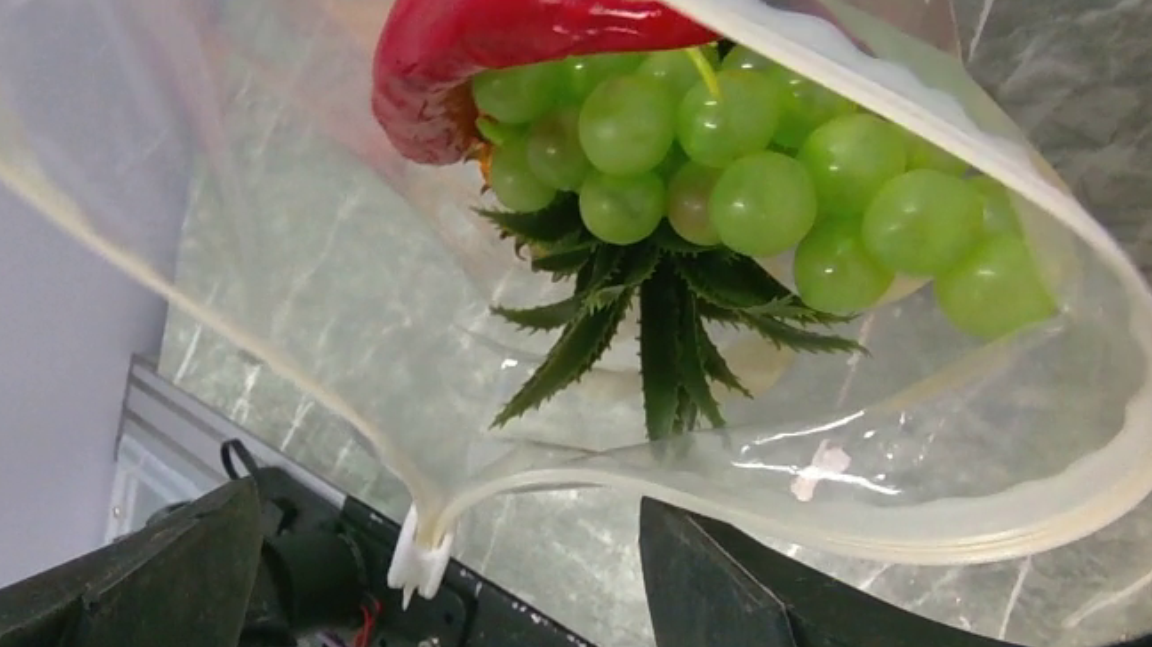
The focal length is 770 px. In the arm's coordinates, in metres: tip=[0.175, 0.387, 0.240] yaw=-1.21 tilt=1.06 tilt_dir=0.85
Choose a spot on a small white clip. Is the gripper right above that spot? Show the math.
Small white clip: at (418, 567)
Spot straight below the gripper: (816, 453)
Gap right in the image ≈ -0.213 m
Gap up in the image ≈ -0.072 m
Image right, in the arm's axes = (cos(yaw), sin(yaw)) = (cos(-1.21), sin(-1.21)) = (0.353, -0.936)
Image up, in the arm's axes = (-sin(yaw), cos(yaw)) = (0.936, 0.353)
Move = gap right * image right + gap up * image up = -0.213 * (0.353, -0.936) + (-0.072) * (0.936, 0.353) = (-0.143, 0.174) m
Goal = tip + move = (0.175, 0.387) + (-0.143, 0.174) = (0.032, 0.561) m
Length of the move = sqrt((-0.143)^2 + 0.174^2) = 0.225 m
Lined up (within 0.02 m)? 0.225 >= 0.02, so no
